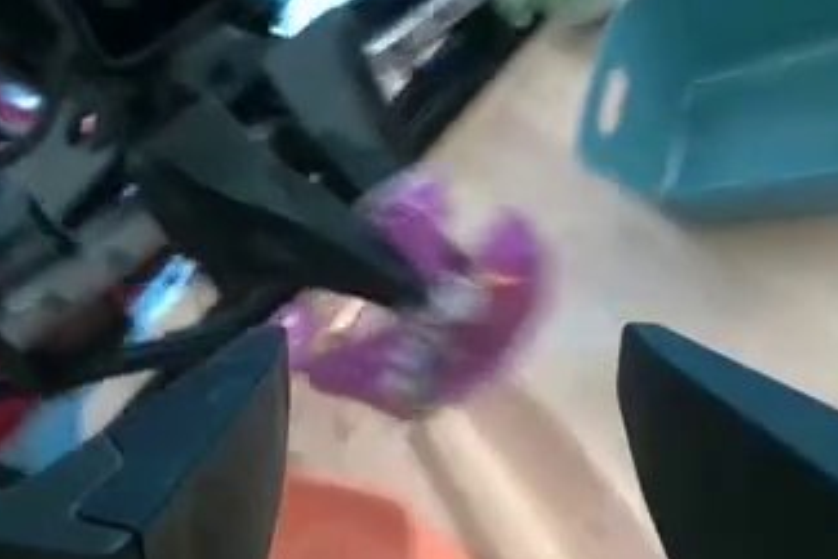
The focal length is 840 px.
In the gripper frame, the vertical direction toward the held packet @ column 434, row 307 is down.
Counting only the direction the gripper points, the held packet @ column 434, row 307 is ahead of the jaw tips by 2.9 inches.
